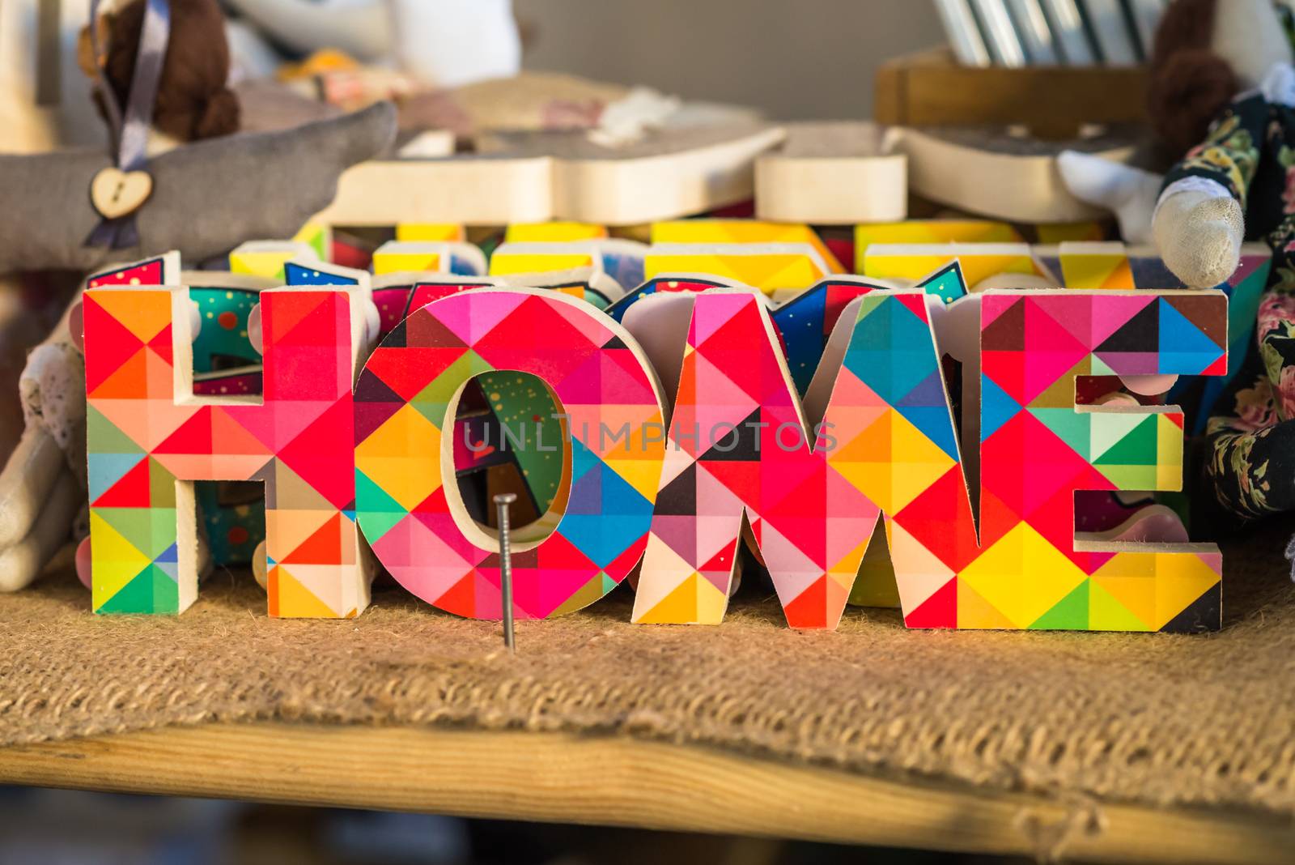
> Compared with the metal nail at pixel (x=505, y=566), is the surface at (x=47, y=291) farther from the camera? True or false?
true
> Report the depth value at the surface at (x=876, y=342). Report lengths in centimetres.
58.5 centimetres
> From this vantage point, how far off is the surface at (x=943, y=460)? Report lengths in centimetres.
58.6 centimetres
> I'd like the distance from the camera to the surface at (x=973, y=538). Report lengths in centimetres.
58.8 centimetres
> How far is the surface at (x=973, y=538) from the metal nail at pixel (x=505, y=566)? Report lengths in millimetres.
150 millimetres
